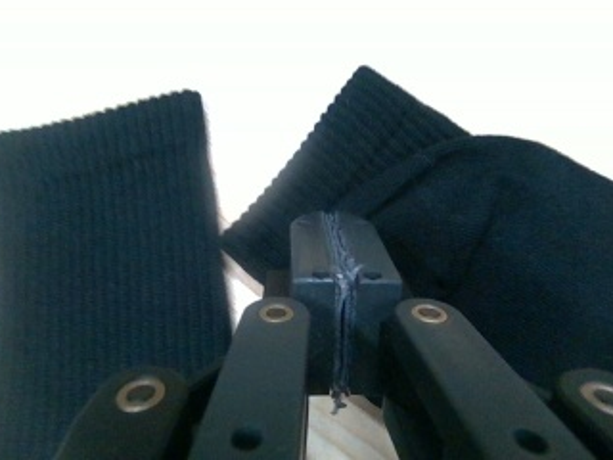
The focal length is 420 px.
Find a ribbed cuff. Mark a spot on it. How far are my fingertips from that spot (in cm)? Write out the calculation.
Where the fingertips would meet: at (319, 261), depth ≈ 11.2 cm
Ribbed cuff: at (376, 127), depth ≈ 11.1 cm
Forward = object depth - fingertip depth = 11.1 - 11.2 = -0.1 cm
Right of the fingertips ≈ 1.5 cm
Down from the fingertips ≈ -3.6 cm
Distance = sqrt(forward^2 + right^2 + down^2) = sqrt((-0.1)^2 + 1.5^2 + (-3.6)^2) = 3.9 cm
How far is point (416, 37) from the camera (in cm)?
13.7
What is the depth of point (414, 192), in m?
0.10
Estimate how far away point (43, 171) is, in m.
0.13
